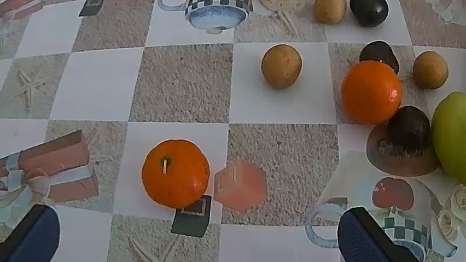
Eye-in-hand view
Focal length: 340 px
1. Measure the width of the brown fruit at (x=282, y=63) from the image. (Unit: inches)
1
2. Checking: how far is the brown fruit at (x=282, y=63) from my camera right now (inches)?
8
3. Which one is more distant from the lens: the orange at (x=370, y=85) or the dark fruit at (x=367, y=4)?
dark fruit
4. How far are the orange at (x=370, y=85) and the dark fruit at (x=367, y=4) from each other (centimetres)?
8
